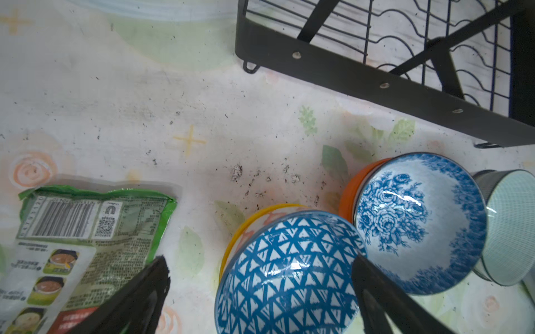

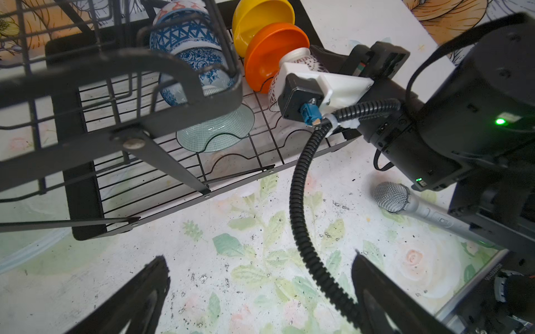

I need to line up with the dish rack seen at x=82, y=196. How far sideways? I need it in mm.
The lateral shift required before the jaws line up with the dish rack seen at x=82, y=196 is 232 mm left.
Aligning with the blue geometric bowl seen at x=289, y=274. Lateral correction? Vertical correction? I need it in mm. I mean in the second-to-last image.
The gripper is lined up with the blue geometric bowl seen at x=289, y=274 once it moves 28 mm right and 83 mm down.
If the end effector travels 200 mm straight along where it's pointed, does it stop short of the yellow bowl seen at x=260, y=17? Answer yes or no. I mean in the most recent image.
yes
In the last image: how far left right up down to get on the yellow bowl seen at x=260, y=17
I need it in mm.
The end effector points straight at the yellow bowl seen at x=260, y=17 after shifting 4 mm right and 147 mm up.
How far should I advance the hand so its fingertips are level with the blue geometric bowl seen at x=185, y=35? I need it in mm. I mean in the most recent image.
The axial distance from the jaws to the blue geometric bowl seen at x=185, y=35 is 223 mm.
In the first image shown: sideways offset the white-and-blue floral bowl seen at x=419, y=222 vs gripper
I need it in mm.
In the left-right direction, the white-and-blue floral bowl seen at x=419, y=222 is displaced from the claw by 175 mm right.
